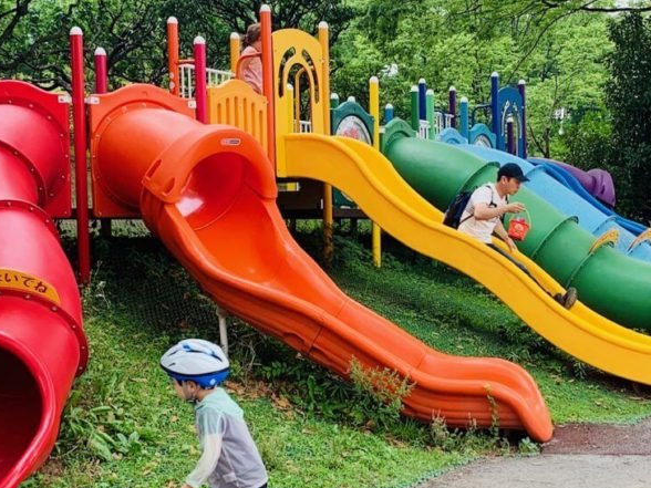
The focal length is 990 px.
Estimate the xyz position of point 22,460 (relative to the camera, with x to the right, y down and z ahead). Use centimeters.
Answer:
(-151, 108, 490)

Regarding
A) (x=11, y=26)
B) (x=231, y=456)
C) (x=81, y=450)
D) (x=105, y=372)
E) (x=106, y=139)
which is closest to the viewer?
(x=231, y=456)

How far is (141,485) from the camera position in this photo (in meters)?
5.65

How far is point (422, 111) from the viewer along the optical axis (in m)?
14.9

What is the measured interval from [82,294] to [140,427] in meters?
2.63

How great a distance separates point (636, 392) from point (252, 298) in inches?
163

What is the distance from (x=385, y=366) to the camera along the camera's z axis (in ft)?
25.3

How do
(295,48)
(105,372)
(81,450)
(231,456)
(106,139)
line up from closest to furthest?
1. (231,456)
2. (81,450)
3. (105,372)
4. (106,139)
5. (295,48)

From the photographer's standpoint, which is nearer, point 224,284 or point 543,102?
point 224,284

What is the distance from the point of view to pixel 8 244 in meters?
5.99

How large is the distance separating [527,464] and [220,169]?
12.6 feet

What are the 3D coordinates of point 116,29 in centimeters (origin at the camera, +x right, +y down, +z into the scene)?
(-517, -532, 2475)

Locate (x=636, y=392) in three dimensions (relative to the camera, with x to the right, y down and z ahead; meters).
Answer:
(3.04, 1.45, 9.63)

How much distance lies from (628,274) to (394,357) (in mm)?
3875

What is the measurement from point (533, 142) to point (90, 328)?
88.0 feet

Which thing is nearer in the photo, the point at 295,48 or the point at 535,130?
the point at 295,48

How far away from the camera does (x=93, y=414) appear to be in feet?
20.7

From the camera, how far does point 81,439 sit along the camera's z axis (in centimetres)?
597

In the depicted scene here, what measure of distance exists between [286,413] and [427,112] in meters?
8.07

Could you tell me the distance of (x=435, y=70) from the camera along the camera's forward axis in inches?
1059

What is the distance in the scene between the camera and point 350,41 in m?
27.1

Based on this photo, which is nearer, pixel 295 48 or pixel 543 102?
pixel 295 48

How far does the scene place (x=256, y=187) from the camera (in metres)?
8.61
